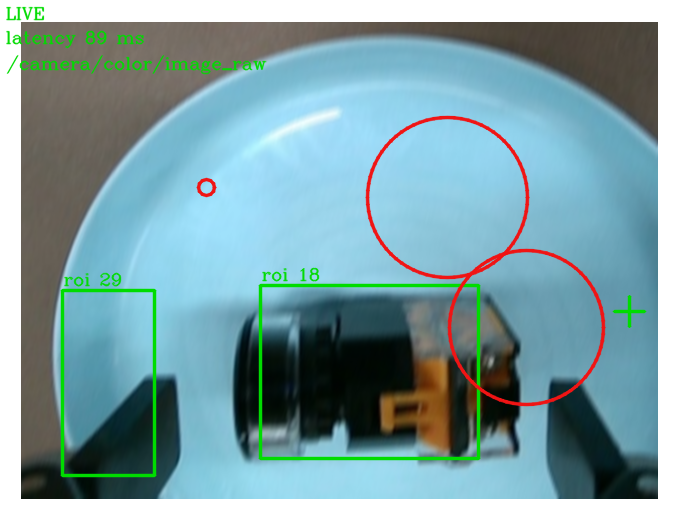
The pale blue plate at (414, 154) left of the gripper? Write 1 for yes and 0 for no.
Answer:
0
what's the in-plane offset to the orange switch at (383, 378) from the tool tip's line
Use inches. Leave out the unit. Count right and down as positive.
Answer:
[0.2, -0.7]
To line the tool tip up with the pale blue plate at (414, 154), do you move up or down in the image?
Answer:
up
